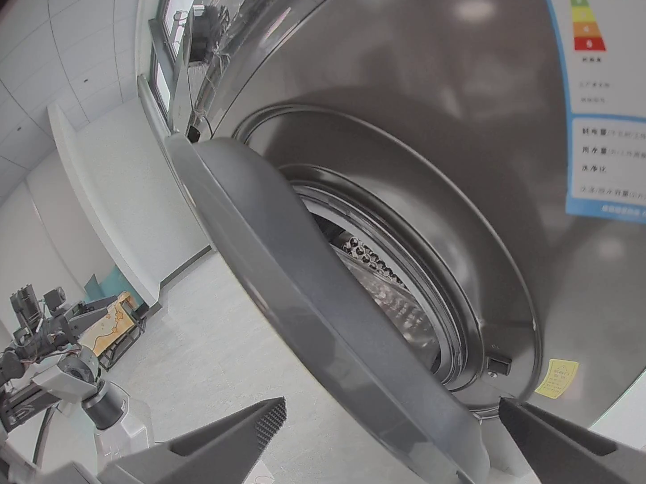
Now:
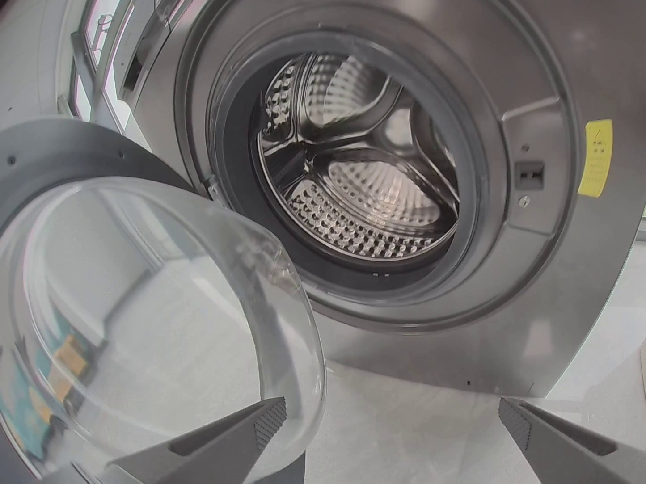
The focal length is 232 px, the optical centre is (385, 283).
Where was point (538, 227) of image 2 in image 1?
[503, 392]
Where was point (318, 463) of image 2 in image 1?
[318, 469]
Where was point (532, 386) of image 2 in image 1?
[509, 468]
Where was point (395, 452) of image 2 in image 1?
[381, 481]
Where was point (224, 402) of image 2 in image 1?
[255, 394]
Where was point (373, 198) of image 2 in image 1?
hidden
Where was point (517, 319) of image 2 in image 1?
[488, 430]
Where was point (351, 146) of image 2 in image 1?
hidden
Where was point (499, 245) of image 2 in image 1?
[472, 388]
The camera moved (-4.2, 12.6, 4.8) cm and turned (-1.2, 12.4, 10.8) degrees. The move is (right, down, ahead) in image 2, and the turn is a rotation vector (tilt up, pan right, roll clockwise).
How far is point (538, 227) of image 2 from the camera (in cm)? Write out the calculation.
Same point in image 1: (503, 392)
Lens distortion: too large to triangulate
Depth by eye ≈ 16.6 cm
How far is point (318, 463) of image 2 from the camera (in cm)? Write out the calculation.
Same point in image 1: (318, 469)
Lens distortion: too large to triangulate
Depth by eye ≈ 44.4 cm
